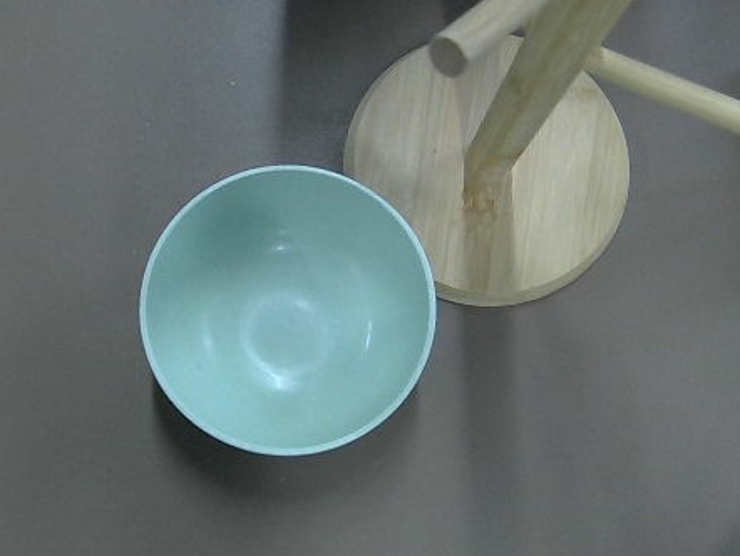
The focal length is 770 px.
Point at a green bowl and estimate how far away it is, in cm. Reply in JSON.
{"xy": [288, 300], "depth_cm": 40.0}
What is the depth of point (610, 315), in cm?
40.4
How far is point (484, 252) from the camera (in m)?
0.401
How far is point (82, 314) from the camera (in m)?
0.411
